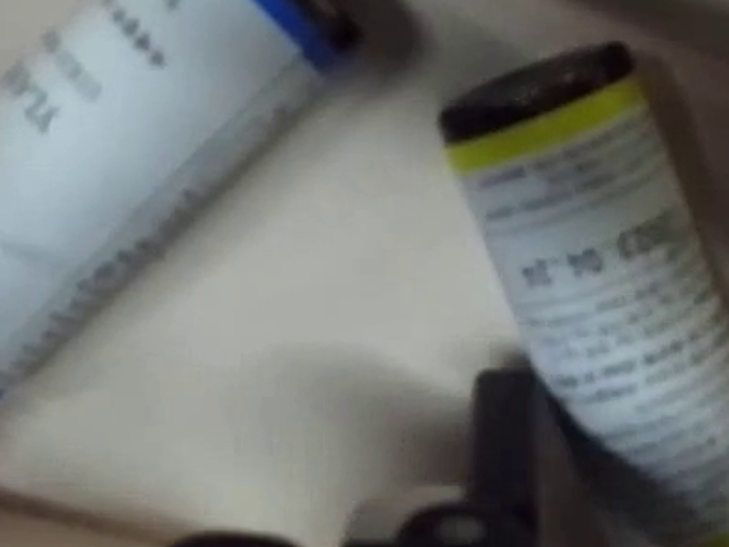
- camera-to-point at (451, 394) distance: 169 mm.
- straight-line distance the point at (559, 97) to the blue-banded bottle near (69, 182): 52 mm.
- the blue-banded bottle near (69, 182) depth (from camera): 143 mm.
